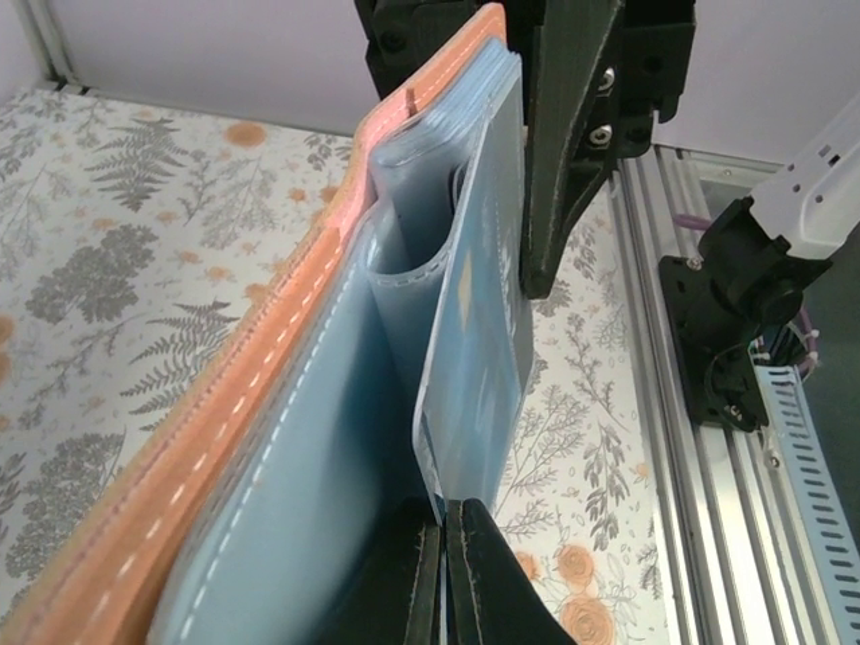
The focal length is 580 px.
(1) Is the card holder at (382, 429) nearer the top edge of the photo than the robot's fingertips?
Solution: yes
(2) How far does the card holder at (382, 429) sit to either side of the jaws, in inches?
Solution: left: 0.4 inches
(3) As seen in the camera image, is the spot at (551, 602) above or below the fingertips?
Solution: below
